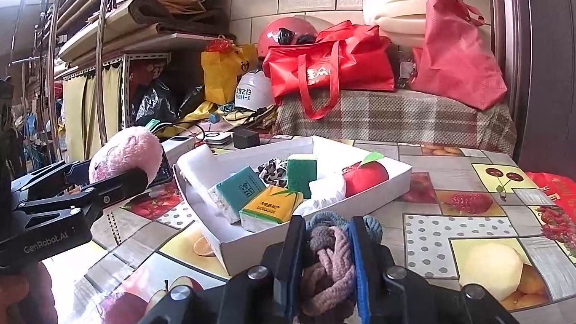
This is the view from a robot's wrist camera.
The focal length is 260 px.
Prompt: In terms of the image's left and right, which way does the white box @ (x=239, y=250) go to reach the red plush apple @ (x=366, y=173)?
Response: right

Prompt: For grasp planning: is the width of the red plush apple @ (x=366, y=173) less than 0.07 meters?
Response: yes

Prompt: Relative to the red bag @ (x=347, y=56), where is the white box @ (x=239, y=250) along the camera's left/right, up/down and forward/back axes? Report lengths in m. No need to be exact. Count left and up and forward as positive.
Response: [0.14, -0.37, -0.49]

